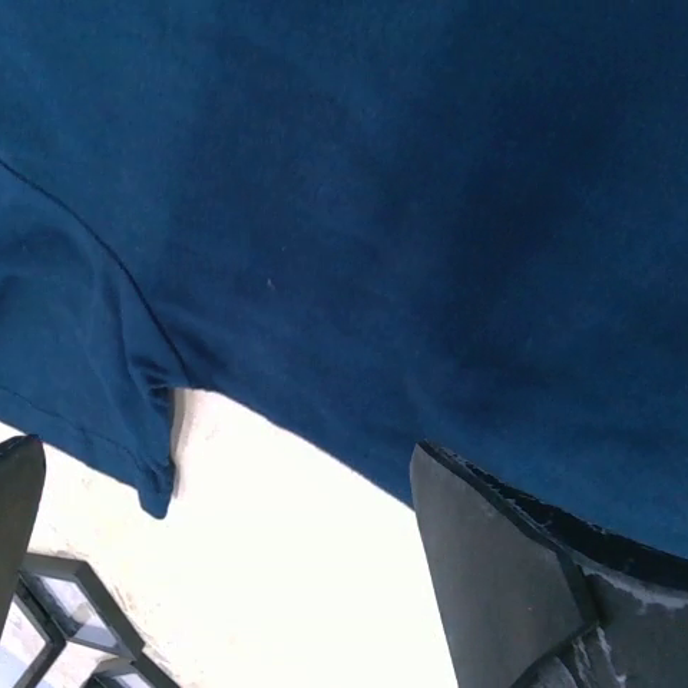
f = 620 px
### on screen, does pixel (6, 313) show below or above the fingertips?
above

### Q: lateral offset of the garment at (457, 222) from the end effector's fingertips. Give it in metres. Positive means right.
+0.052

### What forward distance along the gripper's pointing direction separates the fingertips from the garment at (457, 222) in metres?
0.032

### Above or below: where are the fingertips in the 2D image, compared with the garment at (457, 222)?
below

